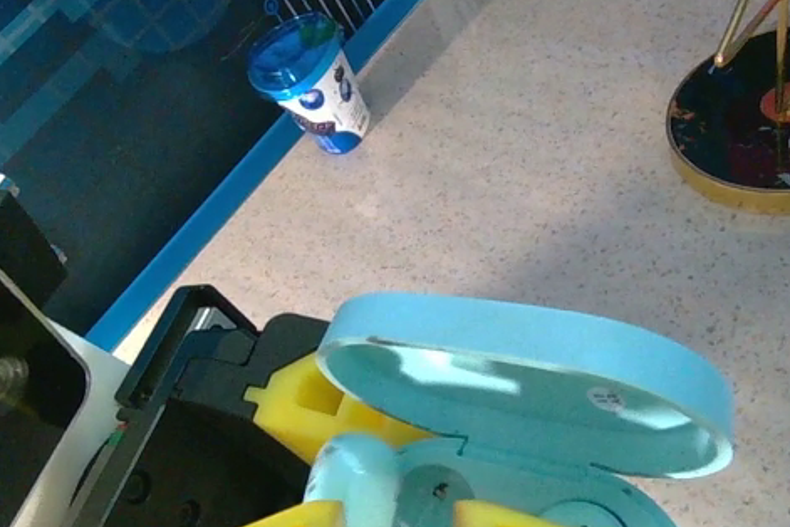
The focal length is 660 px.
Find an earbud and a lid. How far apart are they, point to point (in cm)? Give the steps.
Earbud: at (354, 472), depth ≈ 9.8 cm
Lid: at (537, 383), depth ≈ 10.4 cm
Offset in the image plane ≈ 3.1 cm
Depth offset = 10.4 - 9.8 = 0.6 cm
Distance = √(offset in the image plane² + depth offset²) = √(3.1² + 0.6²) = 3.2 cm
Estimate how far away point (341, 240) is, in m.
0.58
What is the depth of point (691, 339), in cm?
39.0
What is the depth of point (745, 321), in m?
0.38
